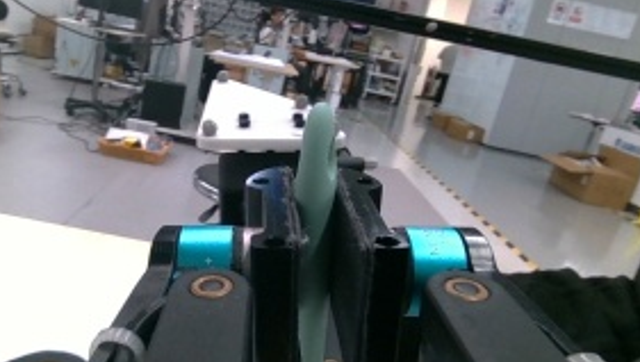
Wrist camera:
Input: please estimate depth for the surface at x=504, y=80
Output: 4.90 m
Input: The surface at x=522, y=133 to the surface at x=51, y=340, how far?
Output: 5.14 m
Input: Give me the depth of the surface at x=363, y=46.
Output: 5.04 m
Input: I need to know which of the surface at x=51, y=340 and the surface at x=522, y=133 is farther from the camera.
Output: the surface at x=522, y=133
